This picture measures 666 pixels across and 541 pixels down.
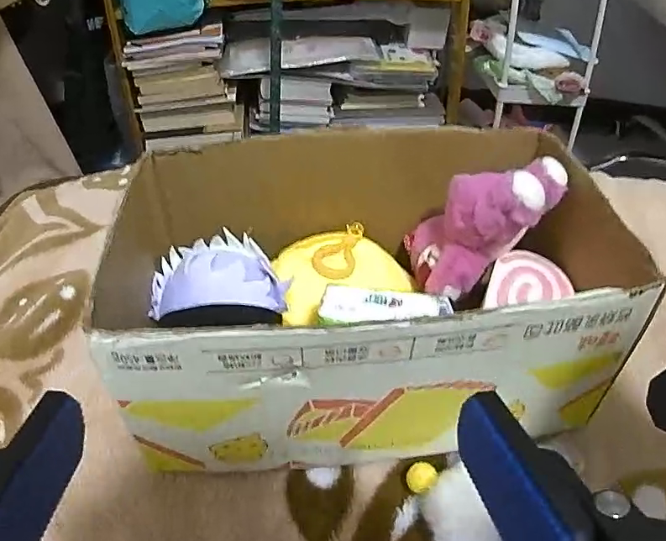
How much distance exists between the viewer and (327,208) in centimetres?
31.0

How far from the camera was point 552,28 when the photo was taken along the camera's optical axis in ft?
3.109

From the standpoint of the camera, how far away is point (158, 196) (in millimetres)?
285

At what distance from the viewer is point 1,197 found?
35.50 inches

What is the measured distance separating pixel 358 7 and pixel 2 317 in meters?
0.877

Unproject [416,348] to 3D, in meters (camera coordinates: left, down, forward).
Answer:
(-0.031, 0.029, 0.189)

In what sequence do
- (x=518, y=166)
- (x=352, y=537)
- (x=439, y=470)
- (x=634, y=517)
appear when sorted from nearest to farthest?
(x=634, y=517) → (x=352, y=537) → (x=439, y=470) → (x=518, y=166)

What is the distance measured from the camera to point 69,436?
0.313ft

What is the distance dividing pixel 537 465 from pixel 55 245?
16.14 inches

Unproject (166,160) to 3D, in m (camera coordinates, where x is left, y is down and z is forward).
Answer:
(0.093, -0.062, 0.278)

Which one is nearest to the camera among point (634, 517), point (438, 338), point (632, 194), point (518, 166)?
point (634, 517)

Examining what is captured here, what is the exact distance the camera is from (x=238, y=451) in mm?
231

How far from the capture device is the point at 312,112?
1037 mm

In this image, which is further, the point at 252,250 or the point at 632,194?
the point at 632,194

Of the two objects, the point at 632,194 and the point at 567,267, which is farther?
the point at 632,194

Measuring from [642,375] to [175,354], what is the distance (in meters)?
0.294

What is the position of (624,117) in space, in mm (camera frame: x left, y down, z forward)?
(-882, -441, 1323)

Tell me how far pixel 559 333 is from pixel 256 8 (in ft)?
2.972

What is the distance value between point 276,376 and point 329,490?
0.296 ft

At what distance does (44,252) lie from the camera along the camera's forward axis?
385mm

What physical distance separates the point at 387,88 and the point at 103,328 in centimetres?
96.8

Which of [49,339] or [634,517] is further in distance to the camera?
[49,339]

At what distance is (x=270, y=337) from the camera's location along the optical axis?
0.575 ft
